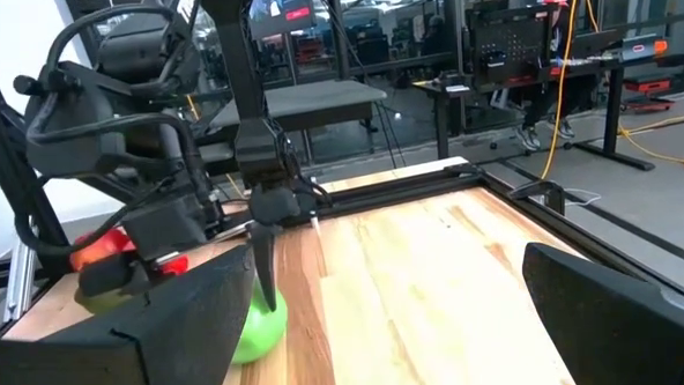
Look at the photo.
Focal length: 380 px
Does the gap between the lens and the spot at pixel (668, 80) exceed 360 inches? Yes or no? no
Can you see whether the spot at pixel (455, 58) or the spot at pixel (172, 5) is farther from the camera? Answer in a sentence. Comparing how far the spot at pixel (455, 58) and the spot at pixel (172, 5) are from the camera, the farther is the spot at pixel (455, 58).
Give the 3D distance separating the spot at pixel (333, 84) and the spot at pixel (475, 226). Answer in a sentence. The direct distance between the spot at pixel (333, 84) and the spot at pixel (475, 226) works out to 36.2 inches.
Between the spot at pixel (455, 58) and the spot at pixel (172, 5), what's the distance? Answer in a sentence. The distance of the spot at pixel (455, 58) from the spot at pixel (172, 5) is about 142.0 inches.
